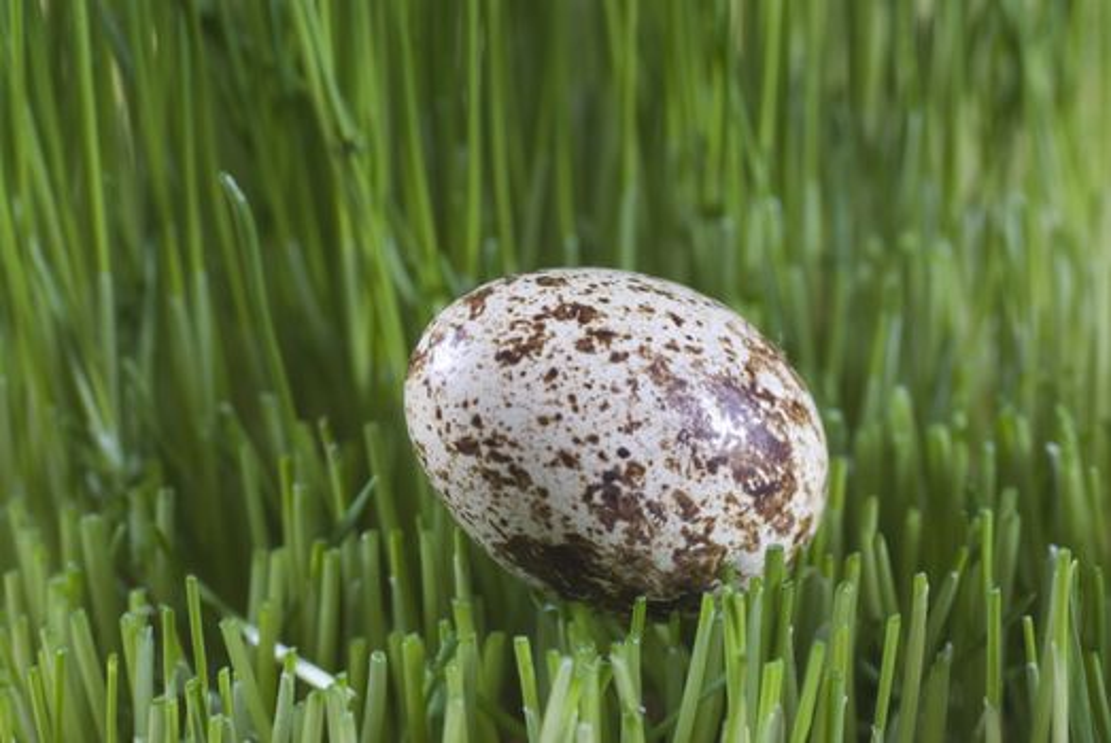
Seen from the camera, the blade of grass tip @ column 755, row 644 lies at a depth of 167 mm.
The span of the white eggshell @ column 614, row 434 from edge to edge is 26 mm.
